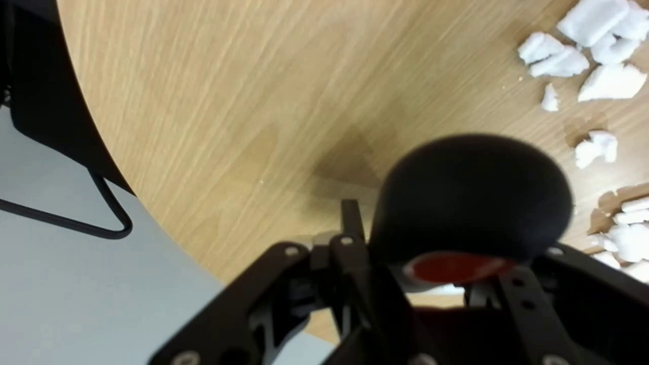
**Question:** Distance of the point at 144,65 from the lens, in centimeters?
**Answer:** Approx. 31.2 centimeters.

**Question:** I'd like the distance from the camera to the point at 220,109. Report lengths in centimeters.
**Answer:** Approx. 32.7 centimeters.

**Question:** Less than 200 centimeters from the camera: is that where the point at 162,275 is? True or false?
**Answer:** True.

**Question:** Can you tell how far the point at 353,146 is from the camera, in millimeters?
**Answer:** Approx. 321 millimeters.

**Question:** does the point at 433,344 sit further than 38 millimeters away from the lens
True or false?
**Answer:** True.

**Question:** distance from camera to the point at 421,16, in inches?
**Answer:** Approx. 9.1 inches.

